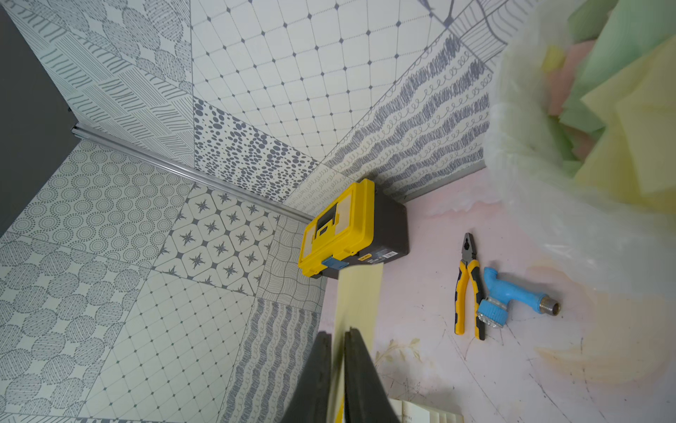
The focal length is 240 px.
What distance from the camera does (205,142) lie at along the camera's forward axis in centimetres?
71.0

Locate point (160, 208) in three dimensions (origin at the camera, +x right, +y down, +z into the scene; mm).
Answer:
(-597, 7, 807)

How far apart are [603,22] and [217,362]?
40.40 inches

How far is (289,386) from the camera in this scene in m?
0.85

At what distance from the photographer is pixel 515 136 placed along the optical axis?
0.531ft

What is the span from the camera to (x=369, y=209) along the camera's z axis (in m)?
0.58

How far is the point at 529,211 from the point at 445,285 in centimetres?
39.9

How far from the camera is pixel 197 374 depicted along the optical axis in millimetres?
740

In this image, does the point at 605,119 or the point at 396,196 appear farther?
the point at 396,196

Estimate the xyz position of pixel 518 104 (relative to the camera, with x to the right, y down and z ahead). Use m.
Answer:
(0.136, -0.070, 0.175)

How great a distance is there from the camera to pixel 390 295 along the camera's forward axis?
2.042 feet

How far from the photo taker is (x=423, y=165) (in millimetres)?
590

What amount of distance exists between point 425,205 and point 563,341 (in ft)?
1.19

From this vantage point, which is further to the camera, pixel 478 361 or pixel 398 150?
pixel 398 150

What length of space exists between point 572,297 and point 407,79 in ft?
1.25

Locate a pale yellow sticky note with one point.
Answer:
(361, 293)

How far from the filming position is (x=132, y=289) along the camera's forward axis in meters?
0.72

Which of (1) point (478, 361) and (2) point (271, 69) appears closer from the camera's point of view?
(1) point (478, 361)
